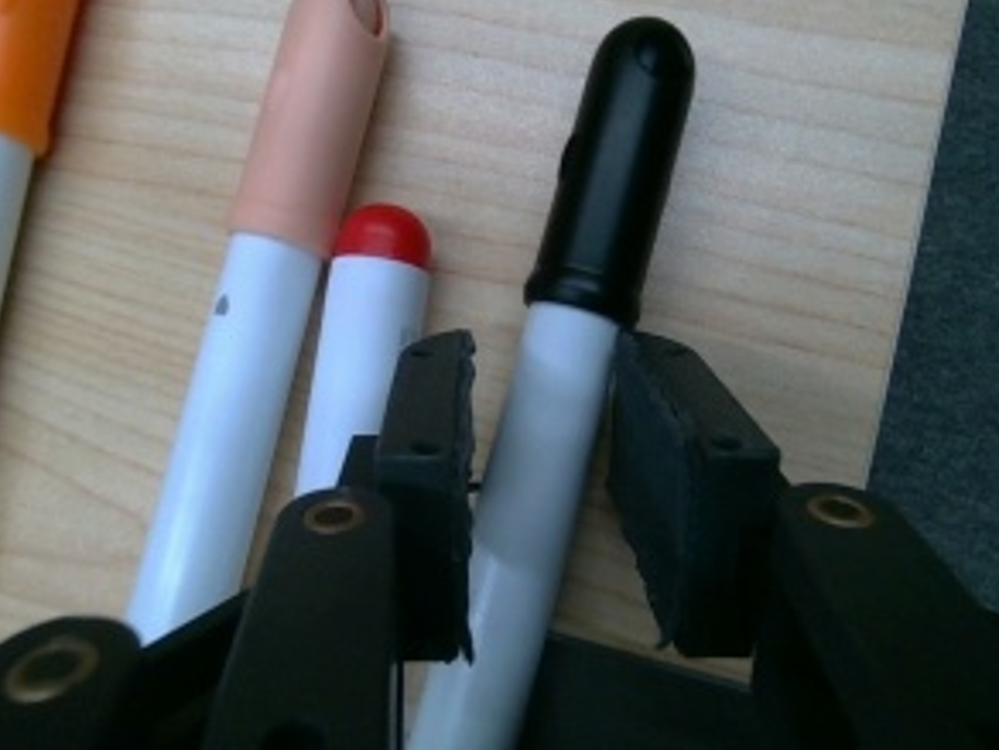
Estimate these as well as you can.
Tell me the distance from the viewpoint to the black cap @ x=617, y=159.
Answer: I'd estimate 9 centimetres.
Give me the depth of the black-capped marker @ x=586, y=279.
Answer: The black-capped marker @ x=586, y=279 sits about 9 centimetres away.
